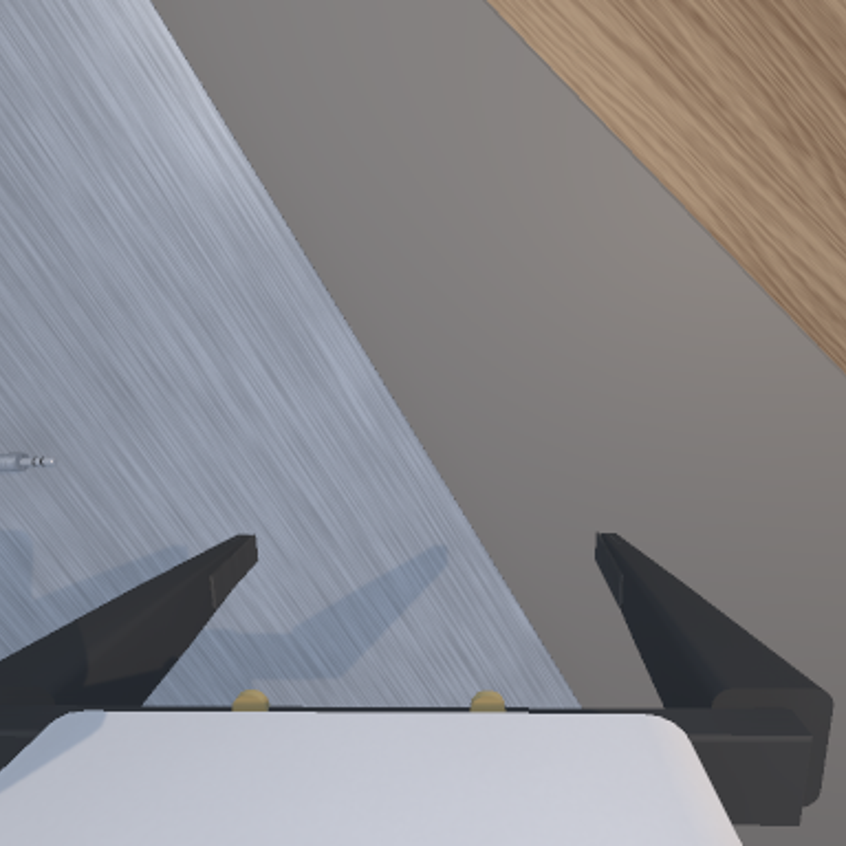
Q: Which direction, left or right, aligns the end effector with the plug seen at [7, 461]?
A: Left
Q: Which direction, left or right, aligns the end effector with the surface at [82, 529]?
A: Left
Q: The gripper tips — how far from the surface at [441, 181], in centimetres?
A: Approx. 14.0 centimetres
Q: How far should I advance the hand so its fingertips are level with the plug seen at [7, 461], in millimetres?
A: Approx. 58 millimetres
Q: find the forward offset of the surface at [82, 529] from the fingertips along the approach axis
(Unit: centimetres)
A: Approx. 6.6 centimetres
